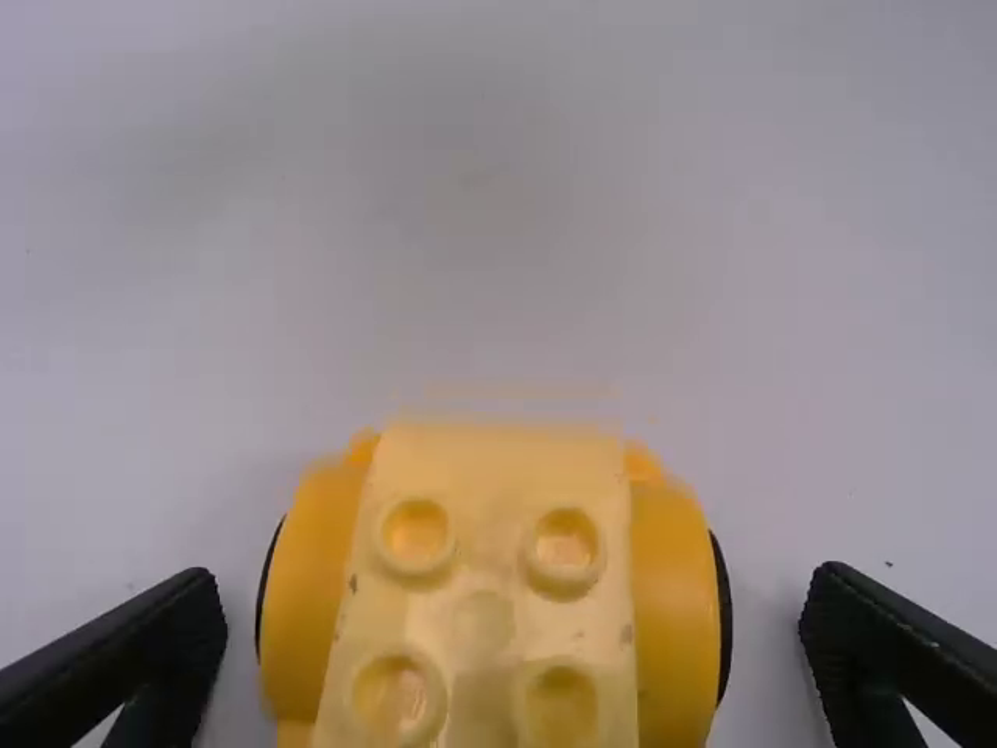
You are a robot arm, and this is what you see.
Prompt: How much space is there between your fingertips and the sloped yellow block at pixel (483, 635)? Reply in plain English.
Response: Right now, the sloped yellow block is 3.3 centimeters from the gripper tips.

